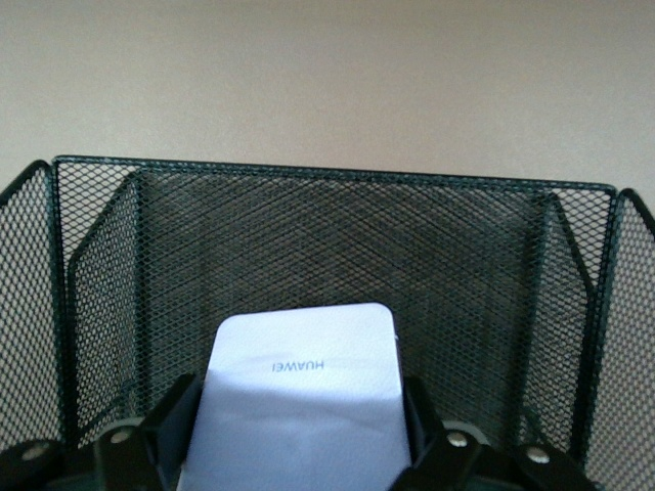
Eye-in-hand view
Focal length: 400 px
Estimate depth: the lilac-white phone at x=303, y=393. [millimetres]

about 139 mm

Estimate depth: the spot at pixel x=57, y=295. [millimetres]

about 171 mm

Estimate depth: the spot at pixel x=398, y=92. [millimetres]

about 225 mm

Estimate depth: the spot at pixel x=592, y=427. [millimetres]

about 174 mm

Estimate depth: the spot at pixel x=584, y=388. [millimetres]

about 176 mm

